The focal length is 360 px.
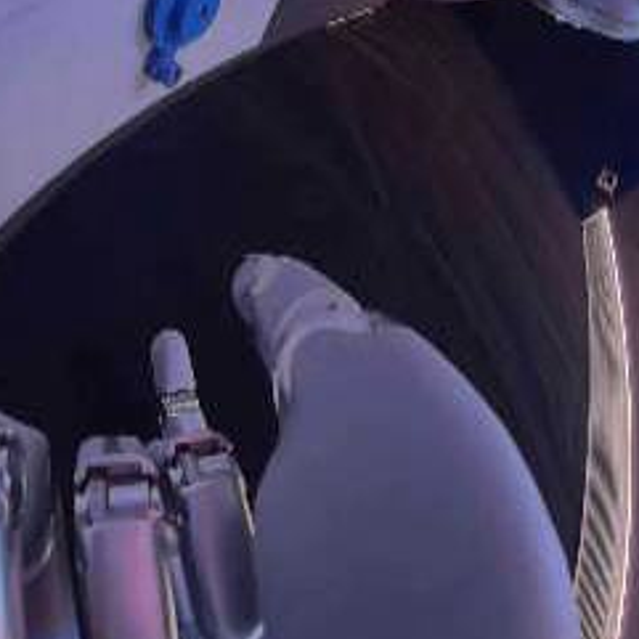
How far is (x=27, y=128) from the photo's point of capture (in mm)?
146

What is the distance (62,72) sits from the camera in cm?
14.7

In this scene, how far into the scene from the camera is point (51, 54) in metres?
0.132

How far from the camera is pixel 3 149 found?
137 mm

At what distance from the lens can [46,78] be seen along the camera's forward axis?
138mm
